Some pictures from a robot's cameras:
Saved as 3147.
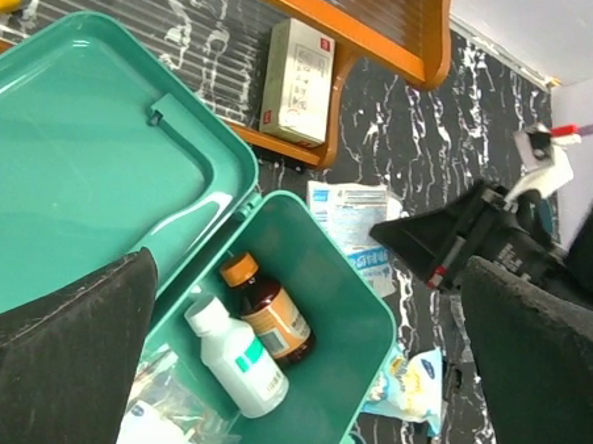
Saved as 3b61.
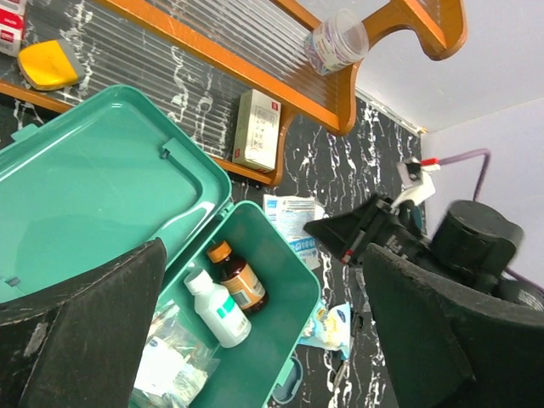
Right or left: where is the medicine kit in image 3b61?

left

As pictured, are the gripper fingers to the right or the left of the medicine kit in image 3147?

right

